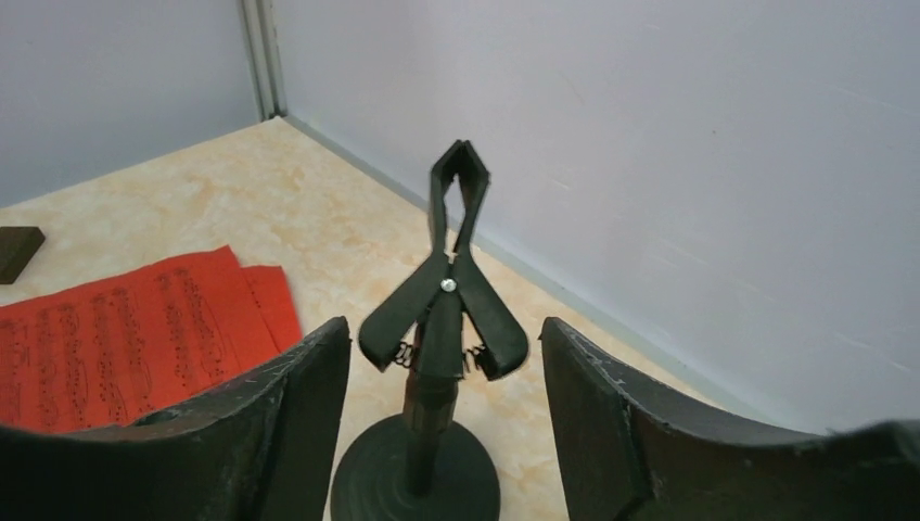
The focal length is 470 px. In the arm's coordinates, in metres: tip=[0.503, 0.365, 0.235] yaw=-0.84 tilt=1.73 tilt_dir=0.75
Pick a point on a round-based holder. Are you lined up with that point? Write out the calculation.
Round-based holder: at (372, 496)
Spot straight below the gripper: (447, 328)
Offset right in the image ≈ -0.026 m
Offset up in the image ≈ 0.028 m (measured parallel to the ground, though from here the point appears below the landing spot)
Image right, in the arm's axes = (cos(yaw), sin(yaw)) = (cos(-0.84), sin(-0.84)) = (0.667, -0.745)
Image up, in the arm's axes = (-sin(yaw), cos(yaw)) = (0.745, 0.667)
Move = offset right · image right + offset up · image up = -0.026 · (0.667, -0.745) + 0.028 · (0.745, 0.667) = (0.004, 0.038) m
New position = tip + move = (0.503, 0.365) + (0.004, 0.038) = (0.507, 0.403) m
Distance to move = √(0.004² + 0.038²) = 0.038 m
Lined up (within 0.02 m)? 0.038 ≥ 0.02, so no
